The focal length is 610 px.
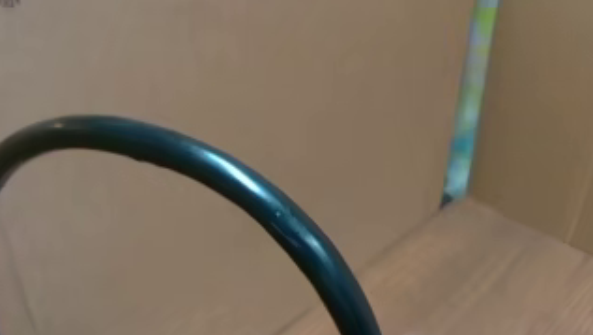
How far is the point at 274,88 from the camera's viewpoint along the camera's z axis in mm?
671

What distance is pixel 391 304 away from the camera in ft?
2.954

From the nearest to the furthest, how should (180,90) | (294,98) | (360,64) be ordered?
(180,90) → (294,98) → (360,64)

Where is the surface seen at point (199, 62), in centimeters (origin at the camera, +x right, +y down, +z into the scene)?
(-8.8, -9.8, 58.9)

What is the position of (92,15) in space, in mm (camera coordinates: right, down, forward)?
(-156, -119, 503)

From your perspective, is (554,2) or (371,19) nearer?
(371,19)

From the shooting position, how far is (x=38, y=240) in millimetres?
552

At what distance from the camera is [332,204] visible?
0.840m

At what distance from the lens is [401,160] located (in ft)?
3.041

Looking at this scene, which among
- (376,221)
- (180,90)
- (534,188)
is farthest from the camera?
(534,188)

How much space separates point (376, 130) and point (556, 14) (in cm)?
32.5

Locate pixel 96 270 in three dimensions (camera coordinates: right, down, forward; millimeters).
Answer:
(-185, 97, 606)

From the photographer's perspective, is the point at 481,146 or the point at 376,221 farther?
the point at 481,146

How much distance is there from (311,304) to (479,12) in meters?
0.515

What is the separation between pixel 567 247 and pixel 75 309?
77.2cm

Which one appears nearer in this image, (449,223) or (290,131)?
(290,131)

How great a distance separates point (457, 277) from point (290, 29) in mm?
505

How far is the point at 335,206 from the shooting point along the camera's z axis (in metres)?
0.846

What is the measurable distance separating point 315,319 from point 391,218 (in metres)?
0.207

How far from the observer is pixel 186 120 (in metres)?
0.607

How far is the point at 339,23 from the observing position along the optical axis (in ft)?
2.296

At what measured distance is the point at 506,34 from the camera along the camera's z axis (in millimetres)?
933

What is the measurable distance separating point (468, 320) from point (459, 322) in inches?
0.60
